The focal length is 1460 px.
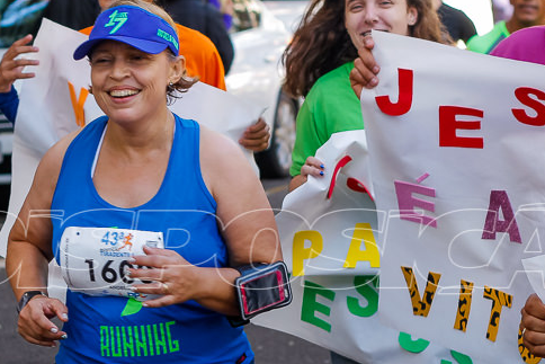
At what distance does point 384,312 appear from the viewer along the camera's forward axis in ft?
14.1

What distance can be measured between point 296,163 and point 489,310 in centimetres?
87

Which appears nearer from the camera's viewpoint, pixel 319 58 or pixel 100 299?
pixel 100 299

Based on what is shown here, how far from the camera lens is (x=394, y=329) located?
432cm

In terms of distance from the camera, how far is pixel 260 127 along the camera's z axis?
4567mm

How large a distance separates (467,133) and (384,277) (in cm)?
51

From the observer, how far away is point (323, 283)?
14.8 ft

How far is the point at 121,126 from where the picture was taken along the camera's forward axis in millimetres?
3458

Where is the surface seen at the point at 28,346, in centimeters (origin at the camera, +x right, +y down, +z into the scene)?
(-129, 87, 769)

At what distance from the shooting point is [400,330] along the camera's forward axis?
429 centimetres

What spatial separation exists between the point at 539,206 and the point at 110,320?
131 centimetres

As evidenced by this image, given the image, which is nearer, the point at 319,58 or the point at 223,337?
the point at 223,337

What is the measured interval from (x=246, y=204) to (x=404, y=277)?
909 millimetres

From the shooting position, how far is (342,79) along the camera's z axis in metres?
4.56

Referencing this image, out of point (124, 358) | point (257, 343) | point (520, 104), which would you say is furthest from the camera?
point (257, 343)

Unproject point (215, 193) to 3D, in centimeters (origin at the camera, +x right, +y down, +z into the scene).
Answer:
(-13, 3, 345)

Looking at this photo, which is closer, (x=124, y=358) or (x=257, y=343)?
(x=124, y=358)

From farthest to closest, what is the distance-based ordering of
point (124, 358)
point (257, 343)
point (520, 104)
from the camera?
point (257, 343)
point (520, 104)
point (124, 358)

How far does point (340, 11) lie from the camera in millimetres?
4651

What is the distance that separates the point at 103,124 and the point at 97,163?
0.50 feet

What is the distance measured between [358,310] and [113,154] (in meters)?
1.24

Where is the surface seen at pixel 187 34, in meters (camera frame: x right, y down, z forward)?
(-0.28, -0.49, 4.80)

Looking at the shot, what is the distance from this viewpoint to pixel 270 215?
11.6ft
